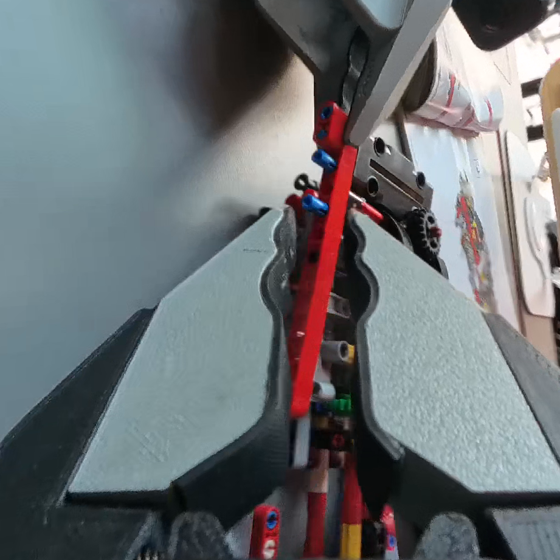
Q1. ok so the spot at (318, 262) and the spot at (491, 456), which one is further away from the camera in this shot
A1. spot at (318, 262)

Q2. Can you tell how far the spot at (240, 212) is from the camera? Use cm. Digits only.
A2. 19

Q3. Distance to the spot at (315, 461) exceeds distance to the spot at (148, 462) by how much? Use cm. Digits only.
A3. 12

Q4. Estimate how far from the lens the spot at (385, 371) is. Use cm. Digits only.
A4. 8

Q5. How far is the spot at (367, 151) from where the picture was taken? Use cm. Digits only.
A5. 18

